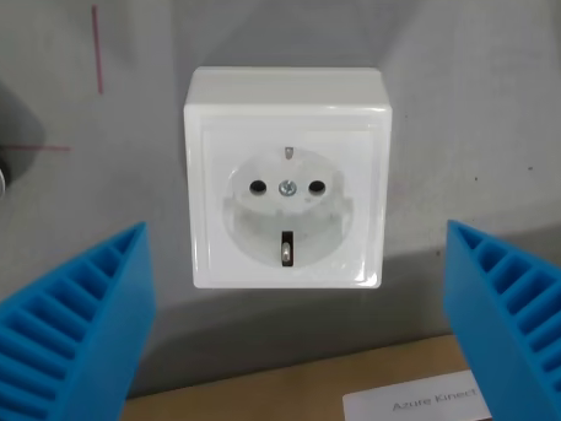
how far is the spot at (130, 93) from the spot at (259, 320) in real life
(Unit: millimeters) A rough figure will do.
103 millimetres
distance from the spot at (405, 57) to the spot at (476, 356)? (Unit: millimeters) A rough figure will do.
144 millimetres
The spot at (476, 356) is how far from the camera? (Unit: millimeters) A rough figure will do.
135 millimetres
